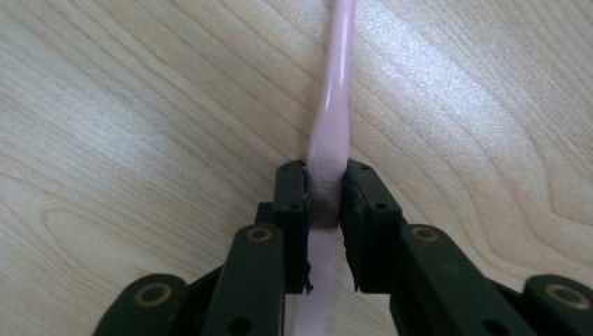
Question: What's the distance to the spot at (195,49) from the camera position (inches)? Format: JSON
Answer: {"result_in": 3.8}

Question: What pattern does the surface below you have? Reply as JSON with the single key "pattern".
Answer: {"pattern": "wood grain"}

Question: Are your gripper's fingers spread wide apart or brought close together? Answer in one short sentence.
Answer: They are brought close together.

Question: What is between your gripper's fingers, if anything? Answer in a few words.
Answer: A slim pink plastic handle

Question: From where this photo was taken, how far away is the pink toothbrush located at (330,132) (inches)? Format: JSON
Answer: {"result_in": 3.4}

